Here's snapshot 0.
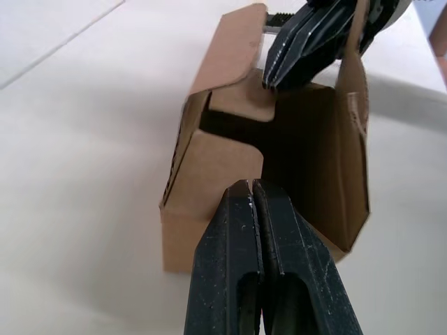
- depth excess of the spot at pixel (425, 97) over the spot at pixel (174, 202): 8.2 inches
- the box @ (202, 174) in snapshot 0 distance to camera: 4.0 inches
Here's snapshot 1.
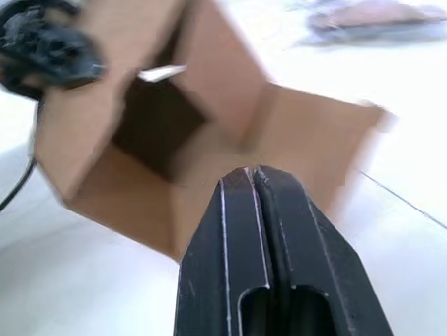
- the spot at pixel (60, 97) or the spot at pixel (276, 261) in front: The spot at pixel (276, 261)
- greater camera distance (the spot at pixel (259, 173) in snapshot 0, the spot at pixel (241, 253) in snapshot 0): The spot at pixel (259, 173) in snapshot 0
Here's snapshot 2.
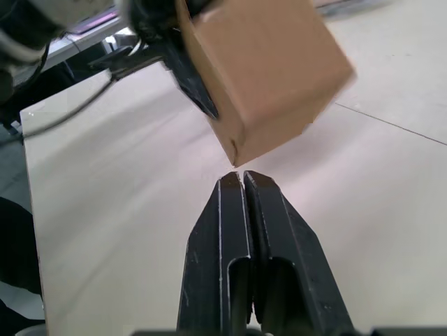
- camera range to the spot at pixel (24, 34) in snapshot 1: 7.3 inches
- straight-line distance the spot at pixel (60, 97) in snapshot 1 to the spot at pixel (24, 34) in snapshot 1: 1.5 inches
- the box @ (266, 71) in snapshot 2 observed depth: 4.9 inches
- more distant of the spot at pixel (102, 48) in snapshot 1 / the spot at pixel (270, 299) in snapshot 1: The spot at pixel (102, 48) in snapshot 1
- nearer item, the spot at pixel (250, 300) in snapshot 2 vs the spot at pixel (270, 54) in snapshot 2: The spot at pixel (250, 300) in snapshot 2
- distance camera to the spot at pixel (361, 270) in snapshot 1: 2.6 inches
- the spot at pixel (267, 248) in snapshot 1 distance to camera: 2.5 inches
